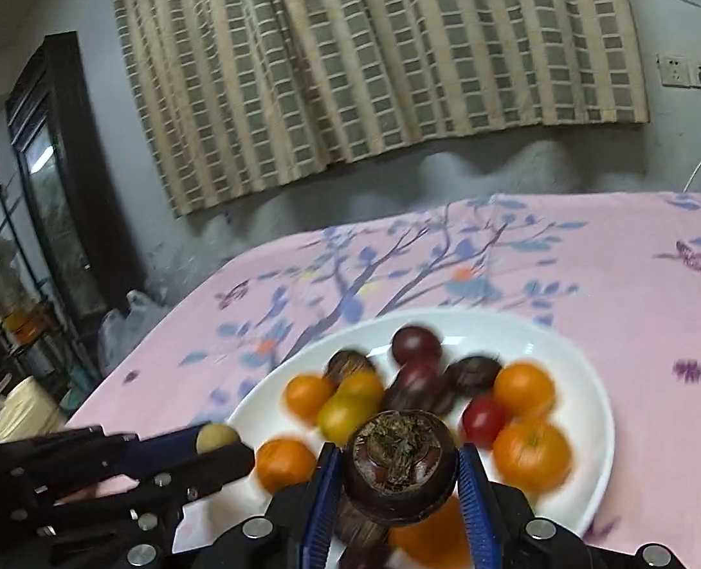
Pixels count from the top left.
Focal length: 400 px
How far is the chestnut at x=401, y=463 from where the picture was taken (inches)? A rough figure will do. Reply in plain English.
From where the picture was taken, the chestnut at x=401, y=463 is about 4 in away.
